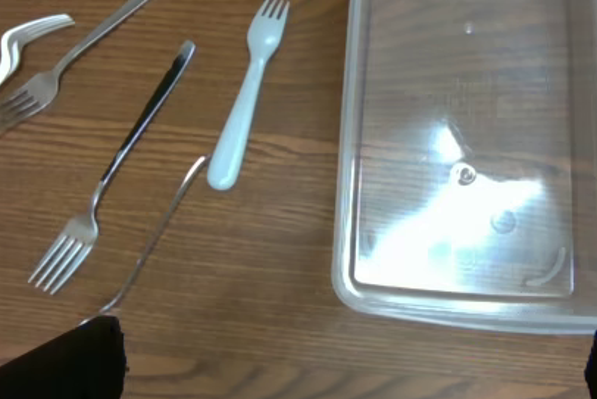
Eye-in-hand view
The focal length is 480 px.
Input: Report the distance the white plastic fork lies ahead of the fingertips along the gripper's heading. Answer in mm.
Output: Only counting the approach direction, the white plastic fork is forward of the fingertip plane by 259 millimetres.
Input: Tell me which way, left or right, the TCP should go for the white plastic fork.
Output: With the gripper as reference, the white plastic fork sits to the left.
